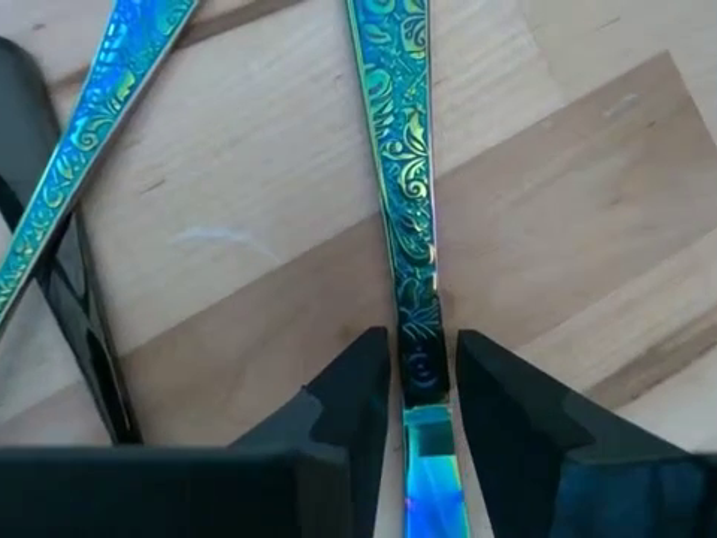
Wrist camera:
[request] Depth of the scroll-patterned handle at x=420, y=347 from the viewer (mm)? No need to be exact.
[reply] 108
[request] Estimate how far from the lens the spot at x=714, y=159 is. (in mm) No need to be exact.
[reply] 116
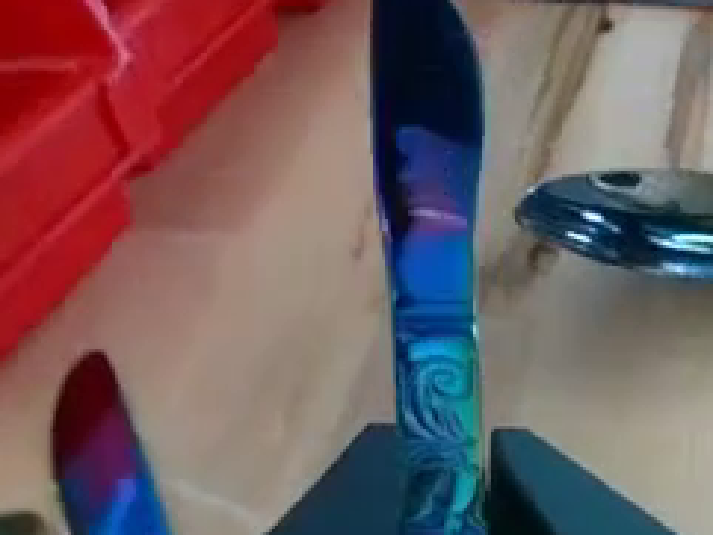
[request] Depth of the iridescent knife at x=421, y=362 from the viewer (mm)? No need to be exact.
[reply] 121
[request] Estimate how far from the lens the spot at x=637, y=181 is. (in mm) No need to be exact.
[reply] 200
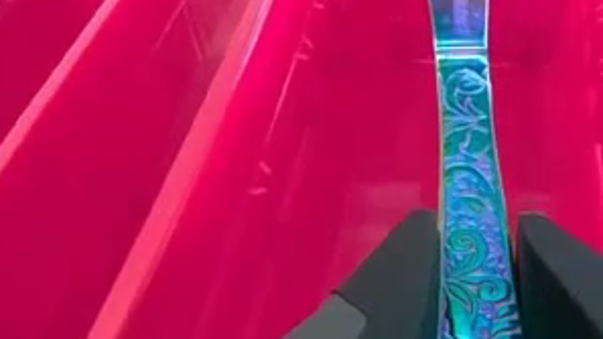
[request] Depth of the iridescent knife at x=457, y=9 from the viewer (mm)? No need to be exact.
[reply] 131
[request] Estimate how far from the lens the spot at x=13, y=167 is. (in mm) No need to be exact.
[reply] 136
